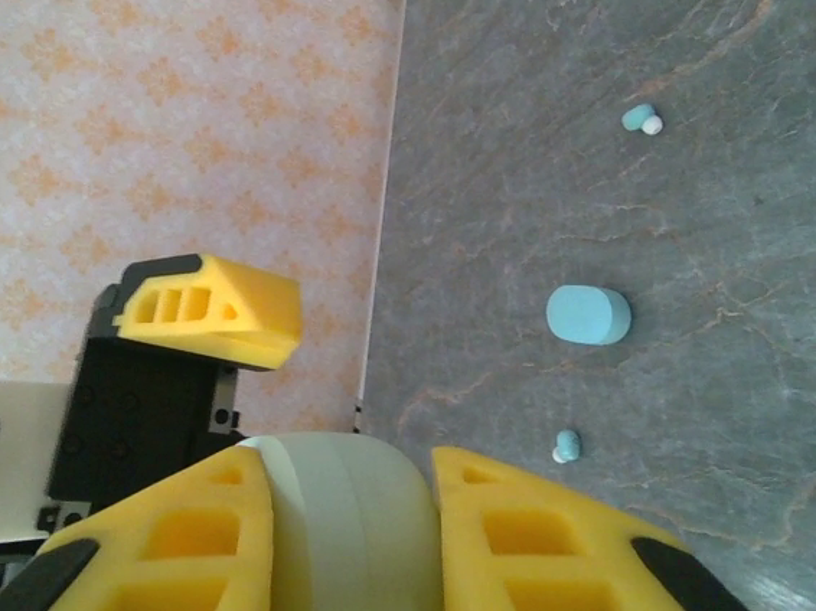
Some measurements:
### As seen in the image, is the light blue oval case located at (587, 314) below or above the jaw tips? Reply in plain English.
The light blue oval case located at (587, 314) appears above the jaw tips in the image.

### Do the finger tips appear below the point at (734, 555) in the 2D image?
No.

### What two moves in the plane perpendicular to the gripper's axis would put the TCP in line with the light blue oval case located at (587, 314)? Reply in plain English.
The sideways and vertical offset from the gripper's axis to the light blue oval case located at (587, 314) is 6.1 inches to the right and 5.1 inches down.

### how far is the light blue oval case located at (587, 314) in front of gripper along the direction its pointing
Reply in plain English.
The along-axis distance from the fingertips to the light blue oval case located at (587, 314) works out to 10.4 inches.

